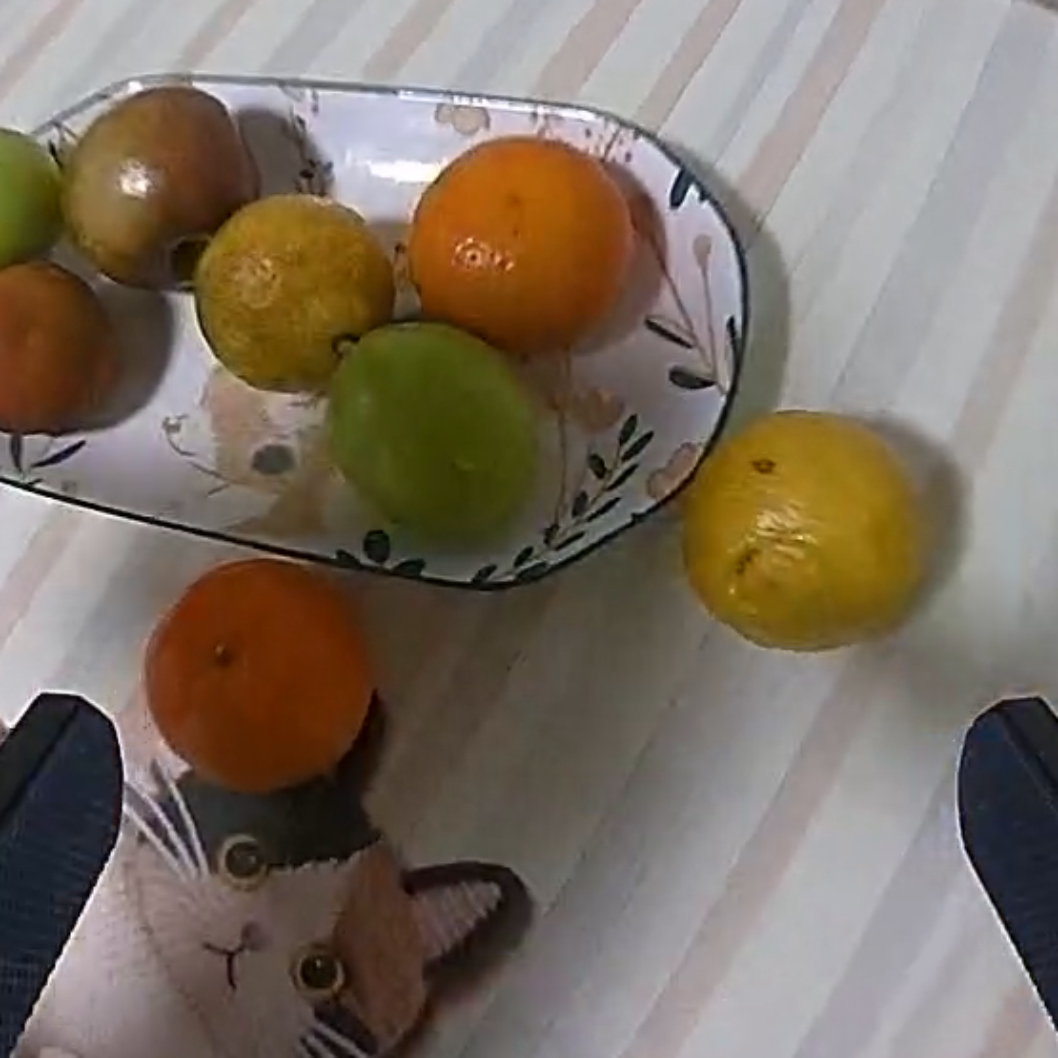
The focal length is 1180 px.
Input: If you rotated this photo by 180 degrees, would the calico cat be the higher of the two, compared with the reddish-orange fruit at x=31, y=345?
Output: Yes
Input: If you packed items into a bag while scanning the picture left to right, would the lime-green round fruit at x=435, y=435 go in after the calico cat?
Output: Yes
Input: If you slide a sheet of paper down over the printed photo from its top edge, which of the calico cat or the lime-green round fruit at x=435, y=435 gets hidden first?
Output: The lime-green round fruit
Input: Suppose the calico cat leans over sideways onto the yellow citrus at x=803, y=530. Which side of the calico cat should be propped, left or right, camera's view?
Output: Right
Input: A puck slides from the loose orange at x=264, y=673 horizontally toward the left border of the image. Will it go over the image's central vertical line?
Output: No
Input: Would the right arm have the shorter reach to the brownish-green apple, if arms stood at the photo's left and right edges?
Output: No
